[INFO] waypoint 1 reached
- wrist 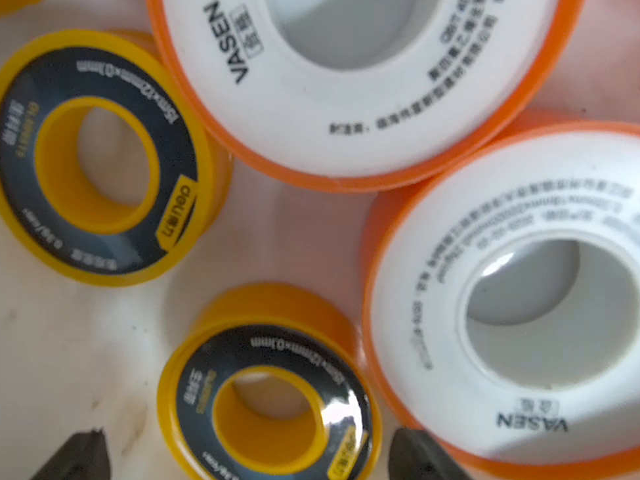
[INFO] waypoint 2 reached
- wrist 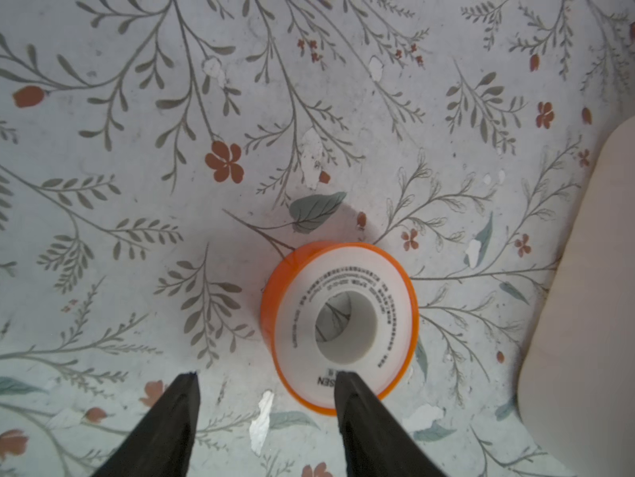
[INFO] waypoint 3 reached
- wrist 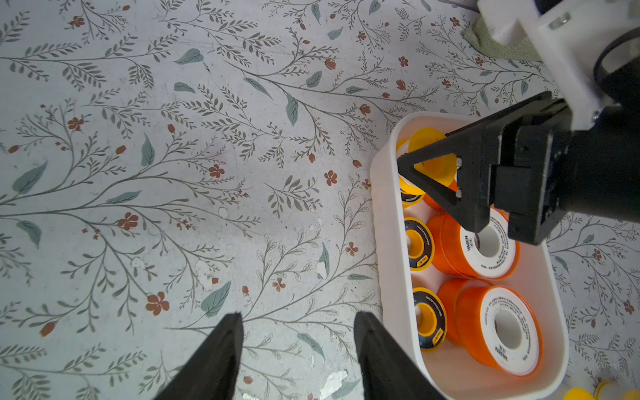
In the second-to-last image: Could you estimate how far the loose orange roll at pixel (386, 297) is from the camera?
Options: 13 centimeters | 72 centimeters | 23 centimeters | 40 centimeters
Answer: 13 centimeters
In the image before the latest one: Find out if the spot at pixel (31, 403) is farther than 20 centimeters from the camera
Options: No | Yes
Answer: No
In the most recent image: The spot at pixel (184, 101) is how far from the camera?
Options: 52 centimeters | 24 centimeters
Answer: 24 centimeters
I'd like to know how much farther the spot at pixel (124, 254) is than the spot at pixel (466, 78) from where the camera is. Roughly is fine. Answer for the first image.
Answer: 3 centimeters
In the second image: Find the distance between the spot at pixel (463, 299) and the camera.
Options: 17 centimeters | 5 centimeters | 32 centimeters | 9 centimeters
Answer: 17 centimeters
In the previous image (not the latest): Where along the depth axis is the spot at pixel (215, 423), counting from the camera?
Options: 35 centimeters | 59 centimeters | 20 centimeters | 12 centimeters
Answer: 12 centimeters
